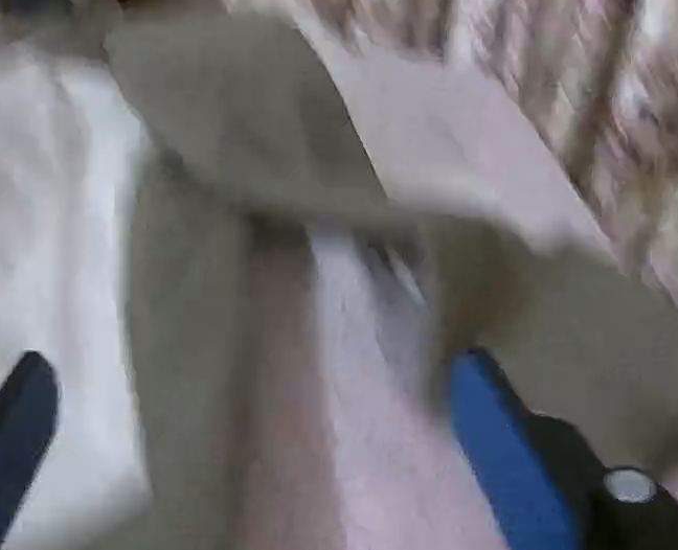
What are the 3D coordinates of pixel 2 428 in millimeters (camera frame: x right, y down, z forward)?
(-49, 24, 84)

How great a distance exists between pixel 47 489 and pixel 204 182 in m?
0.20

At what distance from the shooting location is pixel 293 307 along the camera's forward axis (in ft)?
1.10

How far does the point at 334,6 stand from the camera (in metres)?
0.59

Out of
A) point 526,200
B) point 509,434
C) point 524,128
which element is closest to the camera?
point 509,434

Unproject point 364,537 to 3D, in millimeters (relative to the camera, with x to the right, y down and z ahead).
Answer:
(13, 106, 244)

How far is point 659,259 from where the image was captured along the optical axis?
783 mm

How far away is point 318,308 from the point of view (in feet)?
1.11

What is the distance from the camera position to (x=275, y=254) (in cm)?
36.7

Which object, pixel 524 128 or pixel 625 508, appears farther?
pixel 524 128

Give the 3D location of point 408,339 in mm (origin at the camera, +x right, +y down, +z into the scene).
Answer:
(36, 34, 333)

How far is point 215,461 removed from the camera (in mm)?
259

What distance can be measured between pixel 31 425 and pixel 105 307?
8.89 inches

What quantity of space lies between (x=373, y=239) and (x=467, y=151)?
0.562ft

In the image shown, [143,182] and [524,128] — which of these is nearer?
[143,182]

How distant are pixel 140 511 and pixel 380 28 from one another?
0.51m

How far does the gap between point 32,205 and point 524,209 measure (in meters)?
0.33

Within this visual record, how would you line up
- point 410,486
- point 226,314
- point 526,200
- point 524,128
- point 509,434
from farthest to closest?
point 524,128 > point 526,200 > point 226,314 > point 410,486 > point 509,434

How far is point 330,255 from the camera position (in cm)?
37.5

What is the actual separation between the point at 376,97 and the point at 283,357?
31.5 centimetres

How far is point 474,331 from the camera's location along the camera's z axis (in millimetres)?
338

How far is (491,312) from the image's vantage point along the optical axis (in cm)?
34.9

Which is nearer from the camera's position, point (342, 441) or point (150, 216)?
point (342, 441)
